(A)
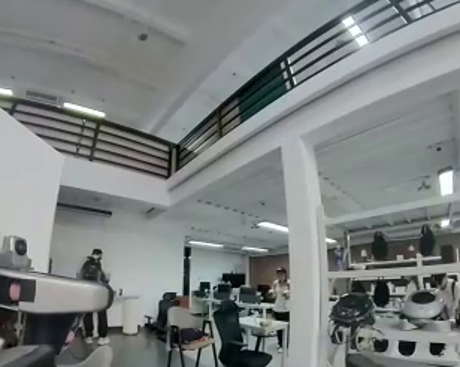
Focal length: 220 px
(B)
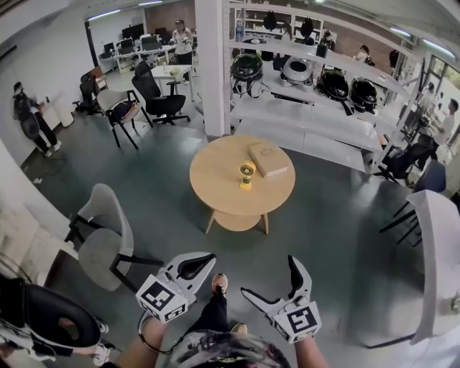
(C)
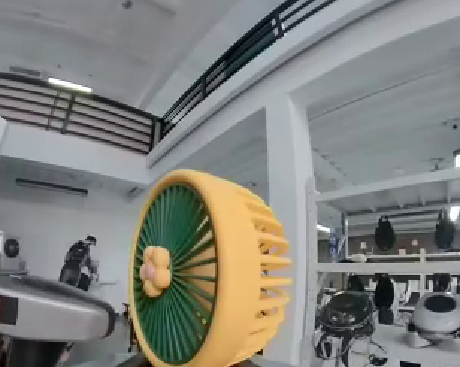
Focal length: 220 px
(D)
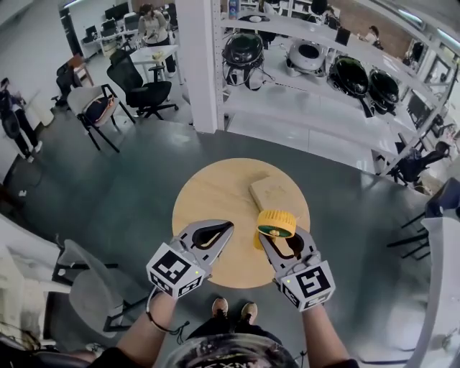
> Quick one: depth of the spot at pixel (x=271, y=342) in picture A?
approximately 363 centimeters
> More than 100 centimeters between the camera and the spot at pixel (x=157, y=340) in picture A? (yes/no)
yes
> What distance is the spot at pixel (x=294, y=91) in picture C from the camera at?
approximately 168 centimeters
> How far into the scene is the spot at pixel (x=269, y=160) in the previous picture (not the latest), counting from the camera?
approximately 165 centimeters
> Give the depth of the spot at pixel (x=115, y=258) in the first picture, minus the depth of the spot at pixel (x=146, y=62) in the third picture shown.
-129 centimeters
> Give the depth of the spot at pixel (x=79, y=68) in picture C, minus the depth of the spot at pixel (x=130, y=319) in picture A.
174 centimeters
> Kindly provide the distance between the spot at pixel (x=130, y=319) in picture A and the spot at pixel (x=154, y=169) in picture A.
approximately 290 centimeters
